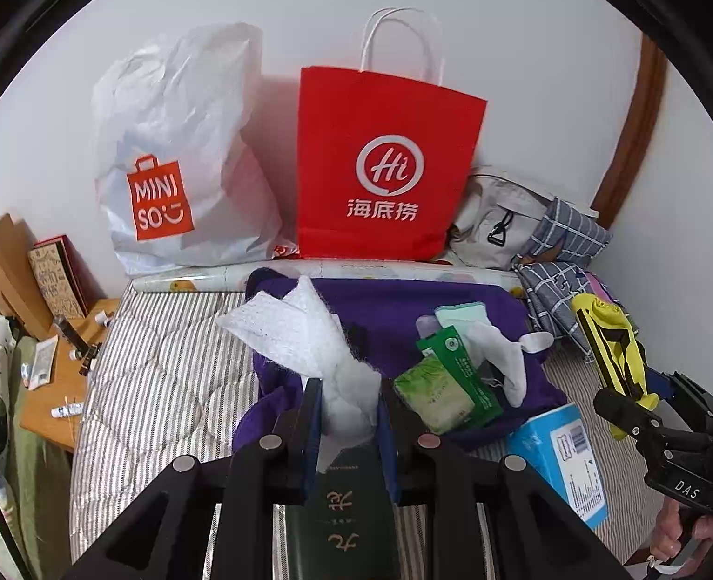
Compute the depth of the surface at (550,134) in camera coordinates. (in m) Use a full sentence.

Relative to the camera, the surface at (550,134) sits at a depth of 0.409 meters.

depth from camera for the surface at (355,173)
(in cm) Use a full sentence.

The camera sees the surface at (355,173) at a depth of 33.5 centimeters.

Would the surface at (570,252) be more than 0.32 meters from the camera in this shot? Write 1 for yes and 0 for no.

1

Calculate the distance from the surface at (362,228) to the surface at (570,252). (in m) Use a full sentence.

Going straight from the surface at (362,228) to the surface at (570,252) covers 0.389 meters.

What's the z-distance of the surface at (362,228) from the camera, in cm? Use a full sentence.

Seen from the camera, the surface at (362,228) lies at a depth of 39.6 centimeters.

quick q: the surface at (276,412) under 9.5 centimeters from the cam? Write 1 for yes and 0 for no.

0

